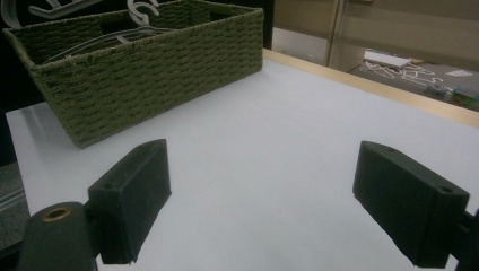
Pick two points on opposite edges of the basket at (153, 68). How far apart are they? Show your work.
True span ≈ 37.6 cm
Edges: (39, 89), (262, 38)
Apparent span = sqrt((262 - 39)^2 + (89 - 38)^2) = 229 px
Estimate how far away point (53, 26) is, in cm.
47.3
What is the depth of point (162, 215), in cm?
25.3
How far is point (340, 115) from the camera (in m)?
0.383
